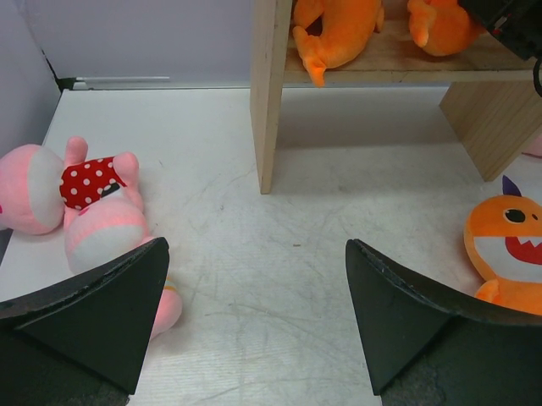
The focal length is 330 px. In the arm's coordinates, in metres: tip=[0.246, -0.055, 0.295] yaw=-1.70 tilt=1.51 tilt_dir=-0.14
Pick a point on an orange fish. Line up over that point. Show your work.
Orange fish: at (503, 227)
Where the gripper would land: (247, 365)
Error right in the image ≈ 0.305 m
Error up in the image ≈ 0.145 m
Image right, in the arm's axes = (cos(yaw), sin(yaw)) = (cos(-1.70), sin(-1.70)) = (-0.129, -0.992)
Image up, in the arm's axes = (-sin(yaw), cos(yaw)) = (0.992, -0.129)
Move = error right · image right + error up · image up = 0.305 · (-0.129, -0.992) + 0.145 · (0.992, -0.129) = (0.104, -0.321) m
New position = tip + move = (0.246, -0.055) + (0.104, -0.321) = (0.350, -0.376) m
Length of the move = √(0.104² + (-0.321)²) = 0.337 m
Lined up before moving (within 0.02 m)? 0.337 ≥ 0.02, so no
